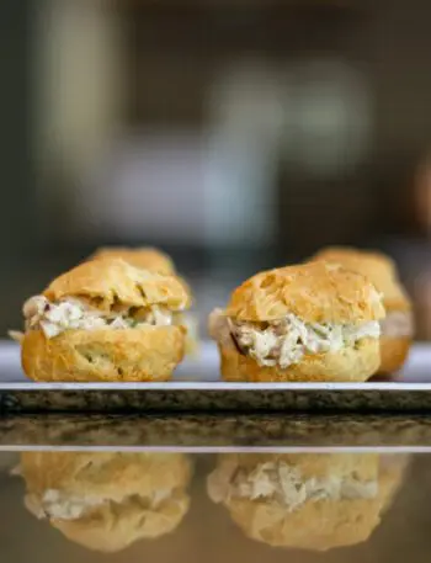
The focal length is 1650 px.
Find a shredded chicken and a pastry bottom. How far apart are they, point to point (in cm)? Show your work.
Shredded chicken: pixel (288, 338), depth ≈ 53.7 cm
Pastry bottom: pixel (104, 355), depth ≈ 55.1 cm
Gap across the image ≈ 6.2 cm
Depth gap = 55.1 - 53.7 = 1.4 cm
Straight-line distance = √(gap across the image² + depth gap²) = √(6.2² + 1.4²) = 6.4 cm
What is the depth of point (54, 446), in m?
0.479
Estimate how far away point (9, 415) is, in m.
0.526
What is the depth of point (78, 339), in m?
0.548
